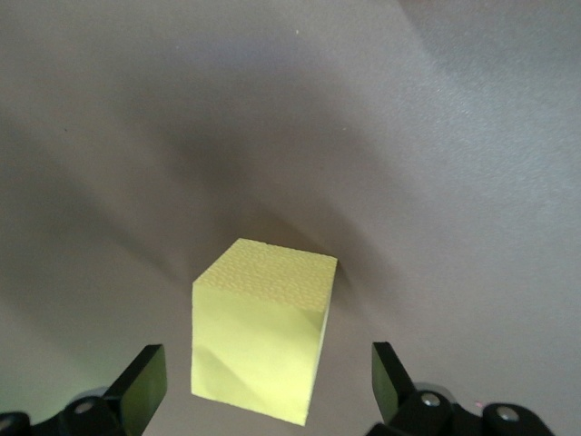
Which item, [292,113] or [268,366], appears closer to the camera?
[268,366]

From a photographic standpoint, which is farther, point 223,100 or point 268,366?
point 223,100

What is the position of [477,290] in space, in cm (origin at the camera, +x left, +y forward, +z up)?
(-9.8, 18.5, -3.8)

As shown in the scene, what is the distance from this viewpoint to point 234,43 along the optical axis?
17.7 cm

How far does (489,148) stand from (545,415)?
15.5 centimetres

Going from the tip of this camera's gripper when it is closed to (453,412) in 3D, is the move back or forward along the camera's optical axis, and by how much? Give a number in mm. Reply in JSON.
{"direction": "back", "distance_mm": 64}

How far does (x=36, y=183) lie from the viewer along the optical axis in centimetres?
22.7

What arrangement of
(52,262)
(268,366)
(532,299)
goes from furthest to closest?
(52,262) → (532,299) → (268,366)

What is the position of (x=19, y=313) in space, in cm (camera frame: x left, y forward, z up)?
(20.6, 26.2, -7.1)

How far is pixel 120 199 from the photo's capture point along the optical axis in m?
0.216

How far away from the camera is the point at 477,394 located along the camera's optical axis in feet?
0.660

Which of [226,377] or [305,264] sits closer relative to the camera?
[226,377]

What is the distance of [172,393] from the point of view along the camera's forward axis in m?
0.252

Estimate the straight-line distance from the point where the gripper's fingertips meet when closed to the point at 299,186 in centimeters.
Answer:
8.3

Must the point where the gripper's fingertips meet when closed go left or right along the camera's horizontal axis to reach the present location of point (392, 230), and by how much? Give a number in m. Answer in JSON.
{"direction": "right", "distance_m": 0.064}

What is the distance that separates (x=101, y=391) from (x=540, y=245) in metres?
0.305

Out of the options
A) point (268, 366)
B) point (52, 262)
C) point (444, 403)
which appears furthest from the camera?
point (52, 262)

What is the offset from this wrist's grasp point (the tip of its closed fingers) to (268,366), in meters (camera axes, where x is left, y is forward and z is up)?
(0.000, -0.007, -0.006)

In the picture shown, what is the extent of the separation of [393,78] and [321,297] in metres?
0.108

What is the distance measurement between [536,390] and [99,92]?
298mm

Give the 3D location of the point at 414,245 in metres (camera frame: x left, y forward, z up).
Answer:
(-0.064, 0.186, -0.014)

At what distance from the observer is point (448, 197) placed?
176mm

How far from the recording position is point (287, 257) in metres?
0.189

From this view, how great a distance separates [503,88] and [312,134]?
0.295 ft

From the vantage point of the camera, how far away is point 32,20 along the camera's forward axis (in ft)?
0.645

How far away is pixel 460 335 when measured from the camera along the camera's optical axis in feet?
0.636

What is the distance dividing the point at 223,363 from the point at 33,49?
0.678ft
